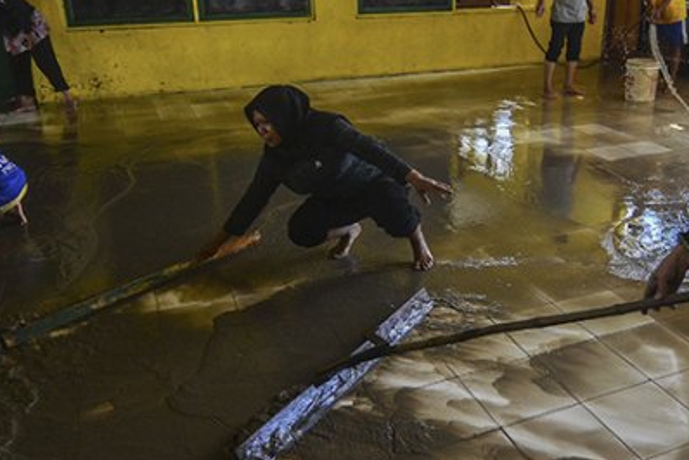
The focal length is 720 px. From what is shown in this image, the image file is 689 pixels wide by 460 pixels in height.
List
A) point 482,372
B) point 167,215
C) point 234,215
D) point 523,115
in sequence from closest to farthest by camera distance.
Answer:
point 482,372 → point 234,215 → point 167,215 → point 523,115

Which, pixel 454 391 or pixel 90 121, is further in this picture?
pixel 90 121

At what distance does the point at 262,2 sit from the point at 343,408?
22.7ft

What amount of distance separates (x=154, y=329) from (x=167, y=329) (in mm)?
58

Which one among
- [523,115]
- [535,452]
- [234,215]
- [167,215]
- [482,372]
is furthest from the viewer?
[523,115]

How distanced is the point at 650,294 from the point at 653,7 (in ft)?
21.4

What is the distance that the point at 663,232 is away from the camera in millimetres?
4540

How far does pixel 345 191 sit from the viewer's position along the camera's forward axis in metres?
3.98

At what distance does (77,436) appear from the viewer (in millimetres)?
2991

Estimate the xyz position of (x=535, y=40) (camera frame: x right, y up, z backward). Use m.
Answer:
(2.72, 2.69, -9.82)

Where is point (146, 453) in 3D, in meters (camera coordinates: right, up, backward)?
(-0.72, -0.83, -2.86)

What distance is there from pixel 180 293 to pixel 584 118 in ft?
16.3

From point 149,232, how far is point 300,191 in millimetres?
1400

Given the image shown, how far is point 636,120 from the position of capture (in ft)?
23.7

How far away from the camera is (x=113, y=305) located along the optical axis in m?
3.94

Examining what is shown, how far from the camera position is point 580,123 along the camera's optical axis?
23.4 ft

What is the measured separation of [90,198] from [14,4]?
9.85ft

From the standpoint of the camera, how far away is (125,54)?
8582 millimetres

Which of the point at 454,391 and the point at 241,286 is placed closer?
the point at 454,391

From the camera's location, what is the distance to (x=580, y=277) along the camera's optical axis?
398 centimetres

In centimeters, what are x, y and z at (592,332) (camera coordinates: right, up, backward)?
(121, -50, -338)

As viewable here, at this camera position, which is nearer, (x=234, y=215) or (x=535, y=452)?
(x=535, y=452)

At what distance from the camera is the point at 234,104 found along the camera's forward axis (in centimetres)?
829
